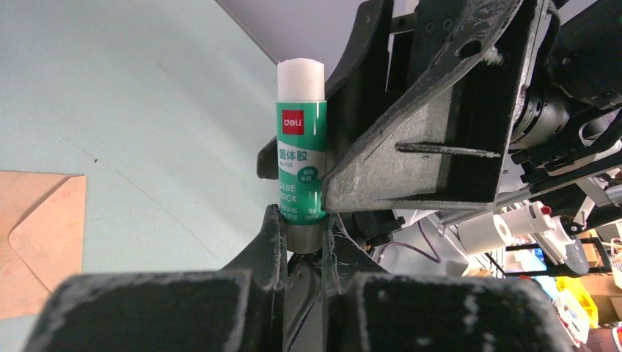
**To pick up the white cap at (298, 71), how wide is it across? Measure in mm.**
The white cap at (298, 71): about 18 millimeters.

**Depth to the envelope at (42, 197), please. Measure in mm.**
373 millimeters from the camera.

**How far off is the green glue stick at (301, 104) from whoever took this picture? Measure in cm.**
That's 11.9 centimeters.

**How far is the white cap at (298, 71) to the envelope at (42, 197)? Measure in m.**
My estimate is 0.413 meters.

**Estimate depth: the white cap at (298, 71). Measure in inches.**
Depth: 4.6 inches.

